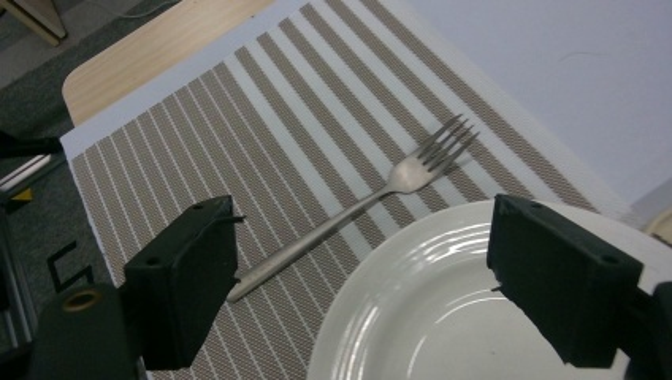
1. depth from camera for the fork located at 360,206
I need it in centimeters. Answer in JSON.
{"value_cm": 23.1}
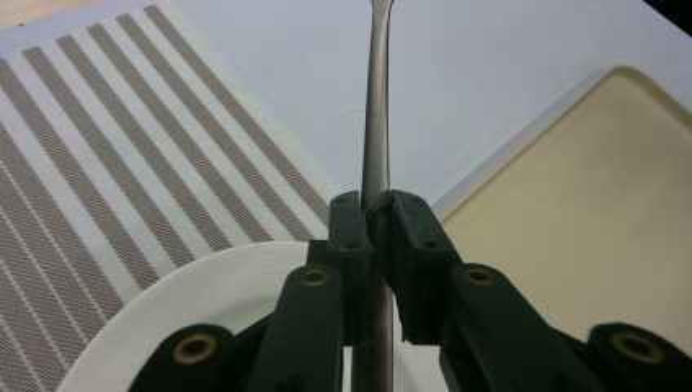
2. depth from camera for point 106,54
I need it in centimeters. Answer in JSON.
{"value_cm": 26.9}
